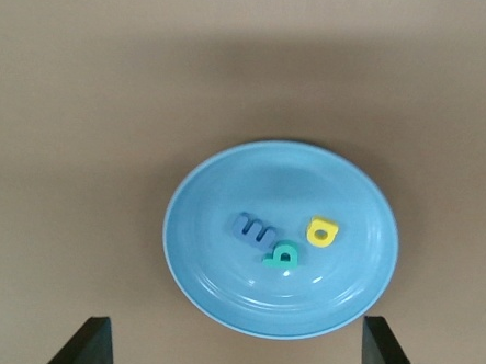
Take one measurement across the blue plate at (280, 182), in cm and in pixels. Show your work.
Actual span: about 19.7 cm
Edges: (164, 240), (397, 240)
Apparent span = 397 - 164 = 233 px
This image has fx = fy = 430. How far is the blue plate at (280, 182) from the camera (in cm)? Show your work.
Distance from the camera = focal length * actual span / apparent span = 430 * 19.7 / 233 = 36.4 cm
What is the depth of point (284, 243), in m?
0.376
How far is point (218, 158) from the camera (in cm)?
33.0
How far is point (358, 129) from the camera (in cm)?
34.2
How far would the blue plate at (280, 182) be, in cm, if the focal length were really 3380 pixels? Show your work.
Distance from the camera = focal length * actual span / apparent span = 3380 * 19.7 / 233 = 285.8 cm
